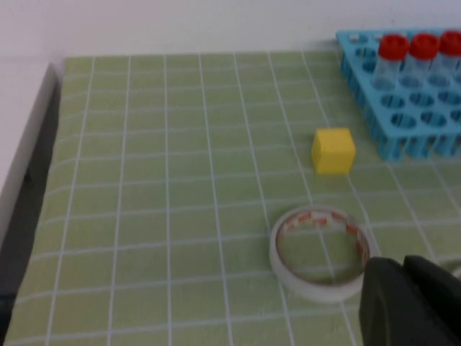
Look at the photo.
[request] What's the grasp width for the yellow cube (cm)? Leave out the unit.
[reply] 4.8
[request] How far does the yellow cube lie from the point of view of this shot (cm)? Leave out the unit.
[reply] 46.5
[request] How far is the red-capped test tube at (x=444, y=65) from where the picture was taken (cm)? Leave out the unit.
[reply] 50.5
